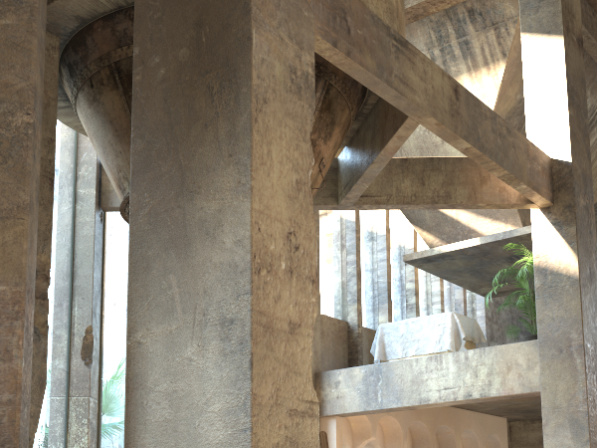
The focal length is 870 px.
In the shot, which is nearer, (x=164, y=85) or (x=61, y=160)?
(x=164, y=85)

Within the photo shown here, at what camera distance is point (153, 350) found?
5.47 meters

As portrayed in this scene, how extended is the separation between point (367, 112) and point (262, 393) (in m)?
6.16

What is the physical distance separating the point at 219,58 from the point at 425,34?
9.18 metres

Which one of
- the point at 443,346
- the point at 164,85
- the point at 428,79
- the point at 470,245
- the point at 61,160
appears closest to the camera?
the point at 164,85

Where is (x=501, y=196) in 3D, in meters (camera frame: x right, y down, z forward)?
(2.65, -0.35, 11.54)

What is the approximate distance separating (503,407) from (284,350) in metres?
12.4

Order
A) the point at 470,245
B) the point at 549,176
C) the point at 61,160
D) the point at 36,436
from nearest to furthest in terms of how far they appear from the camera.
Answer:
the point at 549,176, the point at 470,245, the point at 61,160, the point at 36,436

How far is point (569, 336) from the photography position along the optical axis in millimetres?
10884

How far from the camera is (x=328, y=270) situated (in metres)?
34.0

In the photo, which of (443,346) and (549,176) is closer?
(549,176)

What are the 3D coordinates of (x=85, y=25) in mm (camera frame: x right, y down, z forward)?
(-2027, -1849, 8924)

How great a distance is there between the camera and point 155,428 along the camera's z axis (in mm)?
5284

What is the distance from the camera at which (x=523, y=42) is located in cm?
1255

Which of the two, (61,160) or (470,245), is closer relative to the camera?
(470,245)

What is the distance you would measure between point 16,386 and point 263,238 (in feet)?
5.80

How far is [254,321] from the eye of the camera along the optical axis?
5.02m

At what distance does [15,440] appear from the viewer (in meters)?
5.23

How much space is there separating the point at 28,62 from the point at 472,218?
33.4 ft

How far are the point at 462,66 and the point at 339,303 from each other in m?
39.1

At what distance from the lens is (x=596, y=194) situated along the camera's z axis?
17.5 metres

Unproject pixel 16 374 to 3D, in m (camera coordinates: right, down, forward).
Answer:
(-1.73, 0.92, 5.36)

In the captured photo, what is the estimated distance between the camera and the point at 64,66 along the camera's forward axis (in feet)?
31.0
